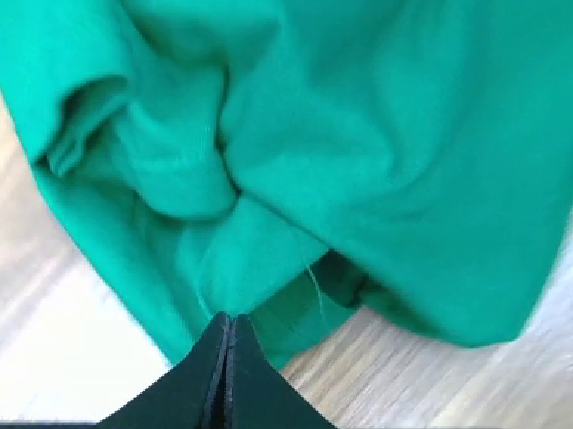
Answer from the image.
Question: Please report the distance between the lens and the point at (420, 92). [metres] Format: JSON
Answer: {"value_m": 0.190}

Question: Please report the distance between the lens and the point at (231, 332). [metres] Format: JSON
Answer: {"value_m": 0.127}

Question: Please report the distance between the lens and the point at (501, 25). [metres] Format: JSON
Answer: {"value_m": 0.215}

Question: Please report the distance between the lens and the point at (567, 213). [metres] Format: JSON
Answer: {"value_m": 0.216}

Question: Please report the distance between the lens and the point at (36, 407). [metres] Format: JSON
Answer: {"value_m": 0.242}

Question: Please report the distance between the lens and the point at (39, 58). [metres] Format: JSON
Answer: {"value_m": 0.191}

